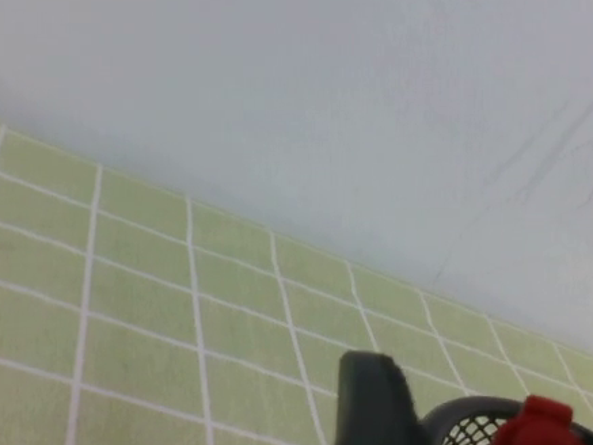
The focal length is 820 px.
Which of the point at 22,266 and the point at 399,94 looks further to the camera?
the point at 399,94

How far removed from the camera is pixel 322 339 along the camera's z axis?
0.37 metres

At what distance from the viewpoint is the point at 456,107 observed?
42.8 cm

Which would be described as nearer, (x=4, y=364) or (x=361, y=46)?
(x=4, y=364)

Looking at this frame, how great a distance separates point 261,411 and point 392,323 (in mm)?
134

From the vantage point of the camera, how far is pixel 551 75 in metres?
0.43

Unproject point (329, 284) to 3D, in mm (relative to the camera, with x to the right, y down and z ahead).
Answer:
(17, 32, 424)

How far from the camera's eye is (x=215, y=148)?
0.42 meters

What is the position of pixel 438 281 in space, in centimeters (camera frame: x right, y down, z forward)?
(8.2, 3.4, 48.2)

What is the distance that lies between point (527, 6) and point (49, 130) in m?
0.24

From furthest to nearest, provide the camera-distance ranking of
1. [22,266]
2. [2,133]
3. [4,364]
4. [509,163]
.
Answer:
[509,163] → [2,133] → [22,266] → [4,364]

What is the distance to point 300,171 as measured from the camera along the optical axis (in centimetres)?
43.4

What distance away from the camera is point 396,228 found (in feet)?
1.51

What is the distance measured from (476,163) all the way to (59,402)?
0.27m

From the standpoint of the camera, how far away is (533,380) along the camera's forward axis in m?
0.45

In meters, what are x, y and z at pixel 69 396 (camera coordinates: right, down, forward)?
(-0.072, 0.056, 0.257)

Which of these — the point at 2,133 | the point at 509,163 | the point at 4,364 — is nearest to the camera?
the point at 4,364

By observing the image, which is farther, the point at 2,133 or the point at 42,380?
the point at 2,133

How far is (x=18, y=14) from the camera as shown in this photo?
1.223 ft

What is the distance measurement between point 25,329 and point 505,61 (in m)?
0.27

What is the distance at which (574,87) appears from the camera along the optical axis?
43.1cm

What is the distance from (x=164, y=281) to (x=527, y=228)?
224mm

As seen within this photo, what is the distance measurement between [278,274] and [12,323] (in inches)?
6.23
